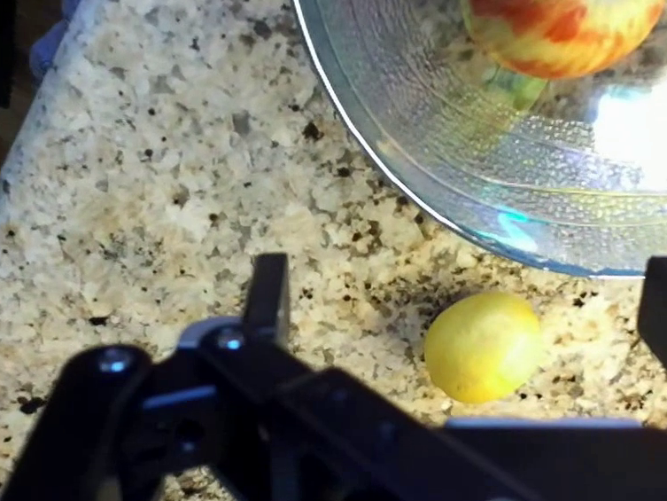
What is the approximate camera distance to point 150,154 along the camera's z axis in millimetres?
341

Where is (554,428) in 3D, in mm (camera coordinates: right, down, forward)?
(33, 26, 97)

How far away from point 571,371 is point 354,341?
14.6 cm

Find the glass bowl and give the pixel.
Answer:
[387,95]

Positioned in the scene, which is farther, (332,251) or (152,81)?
(332,251)

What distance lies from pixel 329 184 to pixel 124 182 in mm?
109

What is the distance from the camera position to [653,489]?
3.31 inches

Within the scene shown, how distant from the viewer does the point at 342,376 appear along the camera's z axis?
3.86 inches

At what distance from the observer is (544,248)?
0.271 meters

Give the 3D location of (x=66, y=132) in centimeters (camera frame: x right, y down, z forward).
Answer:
(-13.6, -6.0, 33.2)

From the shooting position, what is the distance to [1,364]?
39.5 centimetres

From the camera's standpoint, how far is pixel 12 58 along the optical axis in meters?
1.166

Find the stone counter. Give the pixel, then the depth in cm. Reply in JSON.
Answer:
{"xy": [157, 170], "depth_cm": 34.5}

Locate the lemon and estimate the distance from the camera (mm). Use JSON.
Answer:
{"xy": [482, 347], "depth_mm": 349}

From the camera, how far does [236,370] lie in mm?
108

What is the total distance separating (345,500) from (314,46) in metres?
0.167

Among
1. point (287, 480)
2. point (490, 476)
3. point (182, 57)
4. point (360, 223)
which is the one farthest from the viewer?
point (360, 223)

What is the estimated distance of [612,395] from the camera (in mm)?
437

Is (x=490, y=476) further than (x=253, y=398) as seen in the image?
No

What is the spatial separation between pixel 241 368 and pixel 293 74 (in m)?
0.243
